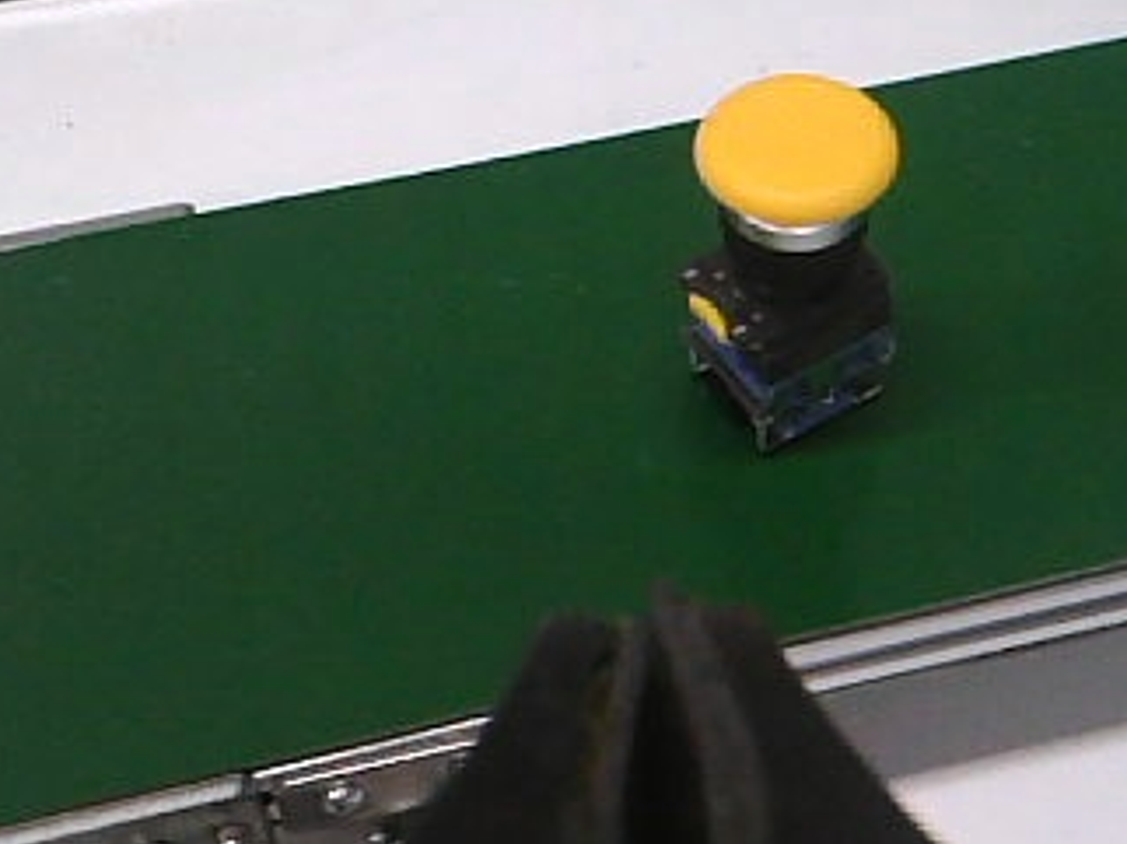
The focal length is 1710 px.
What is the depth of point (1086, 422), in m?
0.37
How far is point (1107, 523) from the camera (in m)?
0.35
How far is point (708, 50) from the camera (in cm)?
55.0
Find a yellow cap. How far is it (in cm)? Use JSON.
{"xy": [799, 148], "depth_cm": 31.3}
